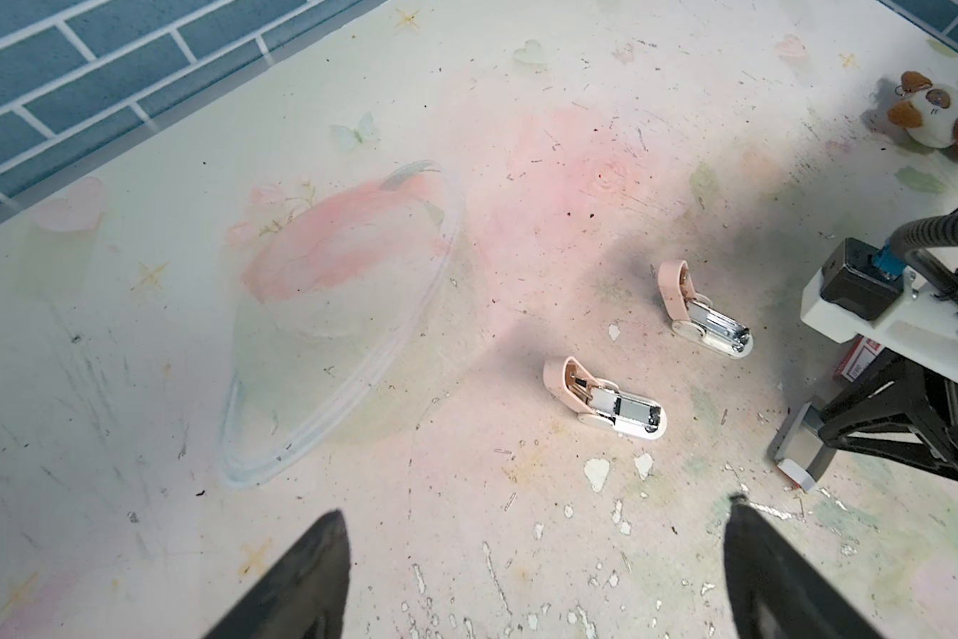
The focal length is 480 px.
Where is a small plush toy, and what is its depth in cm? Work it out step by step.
Position in the image: (933, 111)
Edges: (933, 147), (954, 91)
Size in the image = sqrt((954 - 933)**2 + (147 - 91)**2) = 60 px
Real size ~ 5.8 cm
Distance = focal length * real size / size in the image = 480 * 5.8 / 60 = 46.4 cm
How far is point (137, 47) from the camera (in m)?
0.412
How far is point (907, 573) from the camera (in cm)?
33.7
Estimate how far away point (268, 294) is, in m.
0.379
